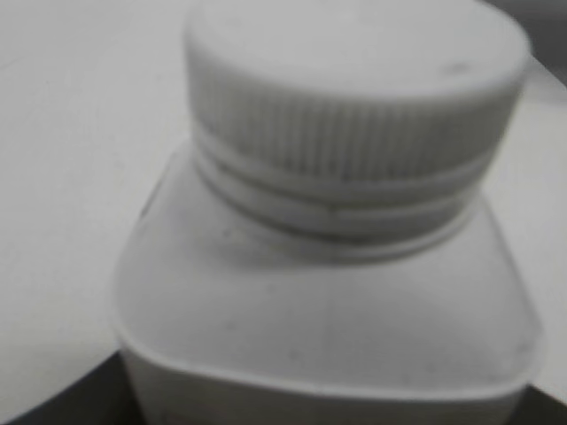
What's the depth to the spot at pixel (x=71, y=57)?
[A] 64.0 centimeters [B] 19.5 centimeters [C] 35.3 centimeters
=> [C] 35.3 centimeters
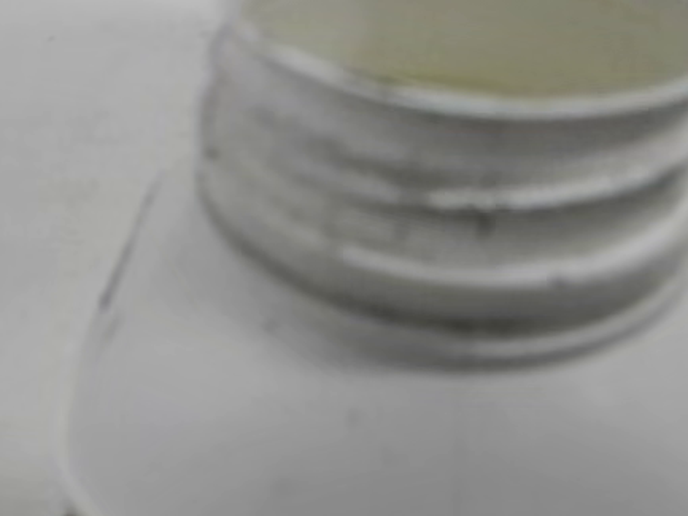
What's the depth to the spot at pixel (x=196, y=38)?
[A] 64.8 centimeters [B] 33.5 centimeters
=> [B] 33.5 centimeters
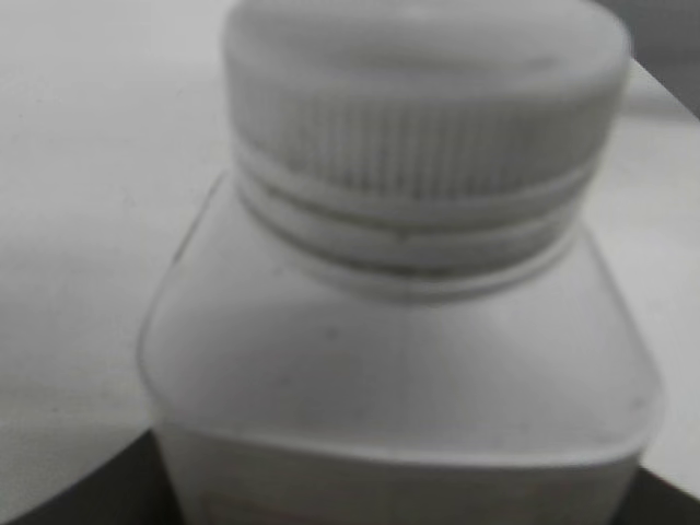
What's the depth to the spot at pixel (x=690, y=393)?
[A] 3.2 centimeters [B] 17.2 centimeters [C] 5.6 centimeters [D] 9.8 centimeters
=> [B] 17.2 centimeters
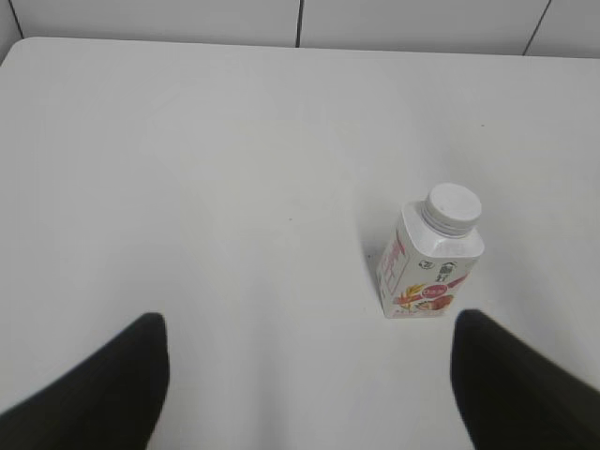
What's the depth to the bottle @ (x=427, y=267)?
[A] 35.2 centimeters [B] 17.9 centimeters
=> [A] 35.2 centimeters
